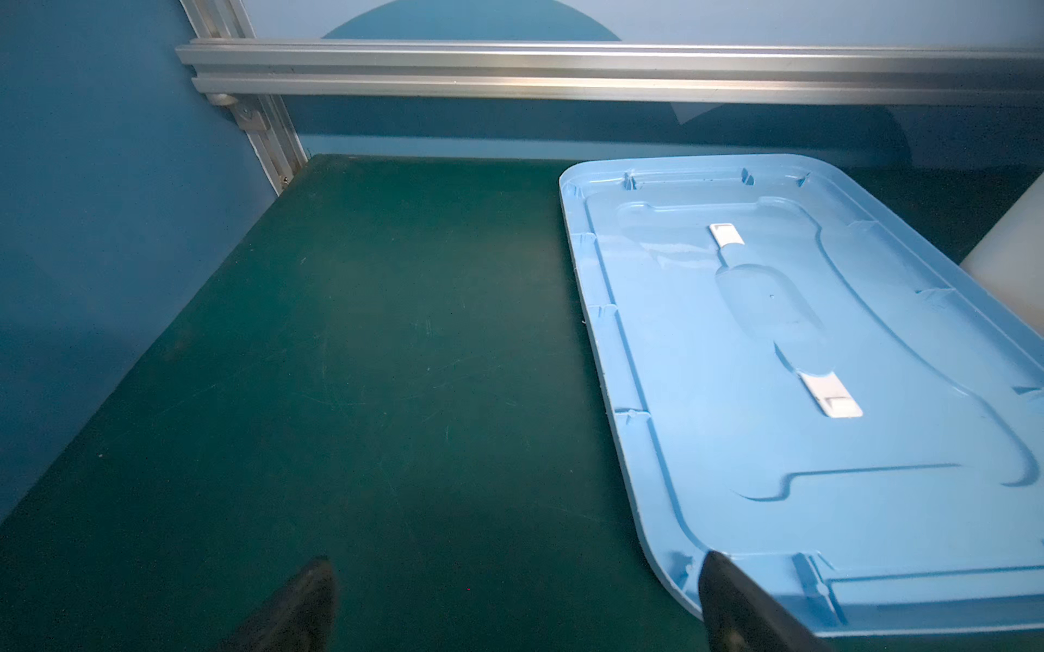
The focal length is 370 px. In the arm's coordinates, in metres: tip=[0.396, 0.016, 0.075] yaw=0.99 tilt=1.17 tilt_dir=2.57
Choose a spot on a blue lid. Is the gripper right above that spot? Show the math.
Blue lid: at (824, 381)
Where the gripper would land: (515, 603)
Error right in the image: about 0.169 m
Error up in the image: about 0.092 m
Image right, in the arm's axes = (cos(yaw), sin(yaw)) = (cos(0.99), sin(0.99)) = (0.549, 0.836)
Image up, in the arm's axes = (-sin(yaw), cos(yaw)) = (-0.836, 0.549)
Move = error right * image right + error up * image up = 0.169 * (0.549, 0.836) + 0.092 * (-0.836, 0.549) = (0.016, 0.192) m
New position = tip + move = (0.396, 0.016) + (0.016, 0.192) = (0.412, 0.208) m
Length of the move = sqrt(0.016^2 + 0.192^2) = 0.193 m
Lined up (within 0.02 m)? 0.193 >= 0.02, so no
